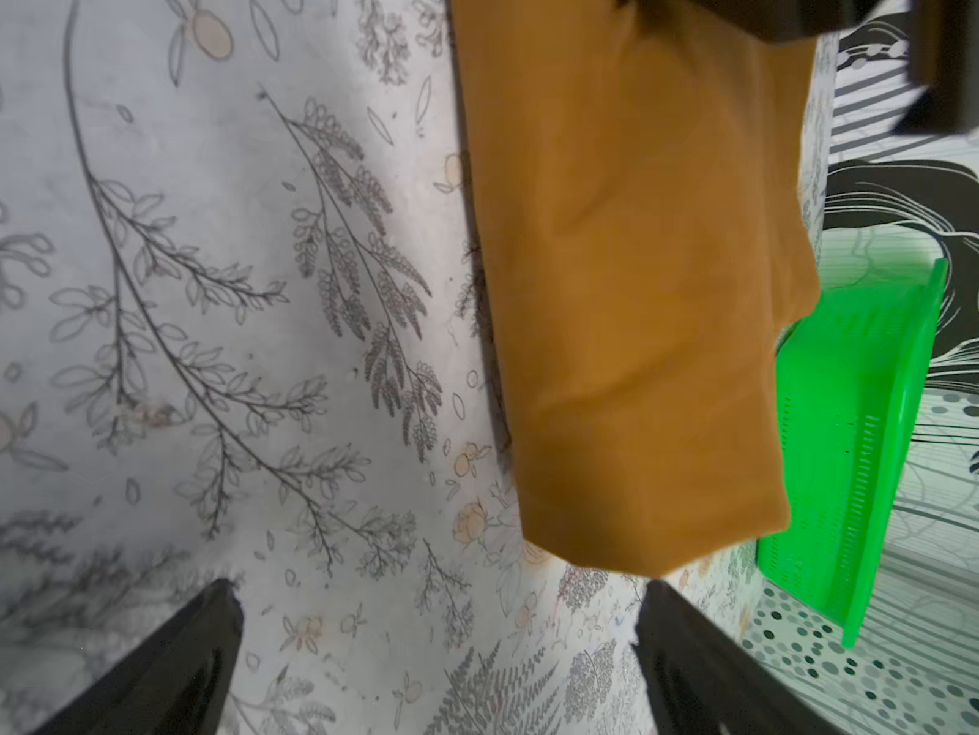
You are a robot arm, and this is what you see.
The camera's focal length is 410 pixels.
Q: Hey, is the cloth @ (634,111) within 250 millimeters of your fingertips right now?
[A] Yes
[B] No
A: [A]
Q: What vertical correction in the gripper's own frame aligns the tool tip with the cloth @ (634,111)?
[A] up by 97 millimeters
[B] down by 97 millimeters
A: [A]
